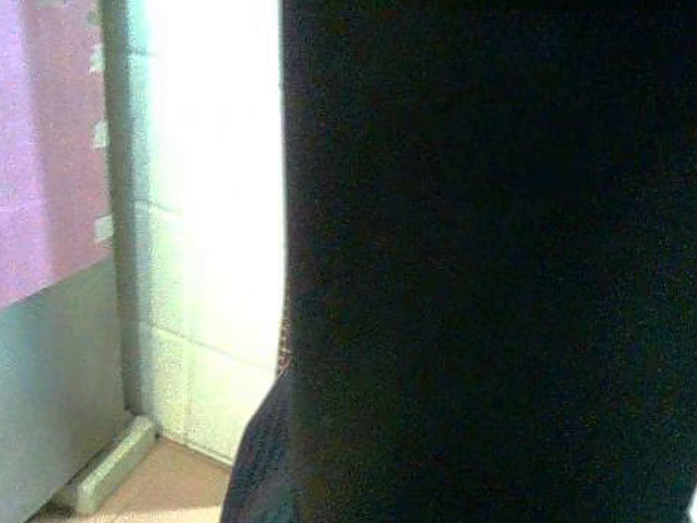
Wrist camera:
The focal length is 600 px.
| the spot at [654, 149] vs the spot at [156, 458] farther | the spot at [156, 458] |
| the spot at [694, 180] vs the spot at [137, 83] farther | the spot at [137, 83] |
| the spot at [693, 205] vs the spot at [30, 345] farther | the spot at [30, 345] |
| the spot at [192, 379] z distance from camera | 107.9 cm |
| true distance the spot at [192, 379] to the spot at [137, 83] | 50.7 cm |
